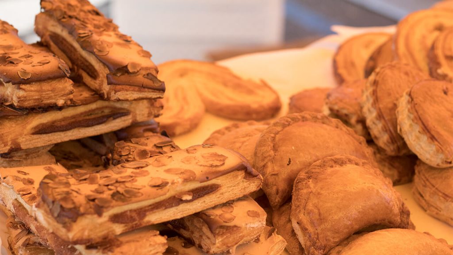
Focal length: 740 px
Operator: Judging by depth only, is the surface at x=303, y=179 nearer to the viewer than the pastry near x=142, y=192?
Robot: no
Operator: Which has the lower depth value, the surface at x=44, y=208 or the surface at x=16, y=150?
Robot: the surface at x=44, y=208
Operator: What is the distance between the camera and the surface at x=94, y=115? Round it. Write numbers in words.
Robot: fifty centimetres
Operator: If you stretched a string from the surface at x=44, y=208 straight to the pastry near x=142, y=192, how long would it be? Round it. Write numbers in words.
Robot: five centimetres
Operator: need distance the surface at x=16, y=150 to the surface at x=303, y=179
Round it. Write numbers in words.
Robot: nineteen centimetres
